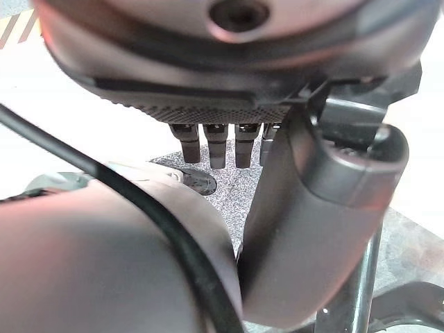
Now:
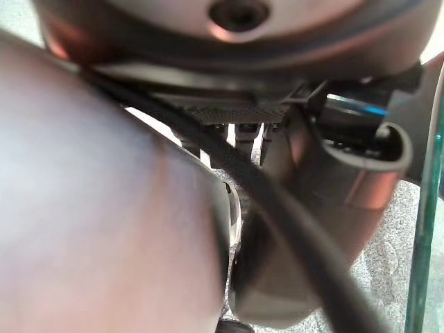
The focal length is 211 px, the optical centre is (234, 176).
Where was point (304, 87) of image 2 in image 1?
on the gripper
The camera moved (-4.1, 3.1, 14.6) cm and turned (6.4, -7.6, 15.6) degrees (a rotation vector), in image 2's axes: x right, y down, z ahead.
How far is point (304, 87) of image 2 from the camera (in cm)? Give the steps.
In image 1: it moves with the camera, so can't triangulate
Depth by eye ~ 5.9 cm
